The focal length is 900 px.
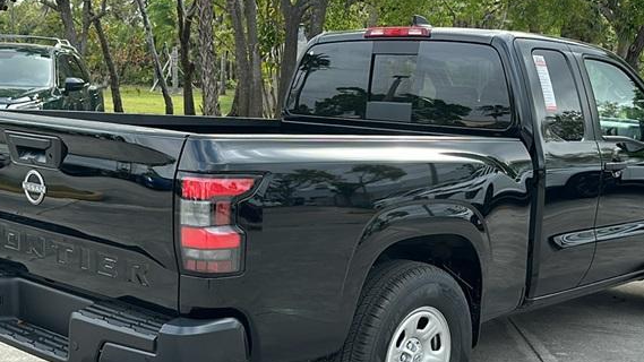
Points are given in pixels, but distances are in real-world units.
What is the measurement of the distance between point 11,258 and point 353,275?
1.47 m

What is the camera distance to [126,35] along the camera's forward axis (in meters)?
73.3

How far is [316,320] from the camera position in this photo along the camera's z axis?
3404 mm

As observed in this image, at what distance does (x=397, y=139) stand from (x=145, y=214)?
3.81 ft

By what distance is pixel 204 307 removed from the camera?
312 cm

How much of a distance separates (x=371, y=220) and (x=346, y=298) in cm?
33

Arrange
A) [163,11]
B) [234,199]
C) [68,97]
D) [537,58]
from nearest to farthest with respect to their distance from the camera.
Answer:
[234,199] < [537,58] < [68,97] < [163,11]

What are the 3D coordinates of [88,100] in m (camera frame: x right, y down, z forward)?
(-3.21, -1.11, 12.48)

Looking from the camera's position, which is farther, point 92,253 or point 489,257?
point 489,257

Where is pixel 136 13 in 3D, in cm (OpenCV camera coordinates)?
(-977, -884, 4796)

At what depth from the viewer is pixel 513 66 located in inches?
179

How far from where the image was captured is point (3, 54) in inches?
465

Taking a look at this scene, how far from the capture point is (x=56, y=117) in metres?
4.02

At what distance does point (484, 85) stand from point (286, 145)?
1632 millimetres

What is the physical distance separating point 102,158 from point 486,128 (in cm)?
207

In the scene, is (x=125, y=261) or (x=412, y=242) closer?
(x=125, y=261)

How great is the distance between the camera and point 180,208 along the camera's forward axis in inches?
122

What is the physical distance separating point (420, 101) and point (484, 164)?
2.49ft

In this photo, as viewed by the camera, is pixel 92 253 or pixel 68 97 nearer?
pixel 92 253

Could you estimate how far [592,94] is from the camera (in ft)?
16.5

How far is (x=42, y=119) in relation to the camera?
12.3ft

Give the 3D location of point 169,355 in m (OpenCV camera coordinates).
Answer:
(-0.52, 0.60, 3.05)

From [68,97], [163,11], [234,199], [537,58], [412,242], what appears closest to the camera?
[234,199]
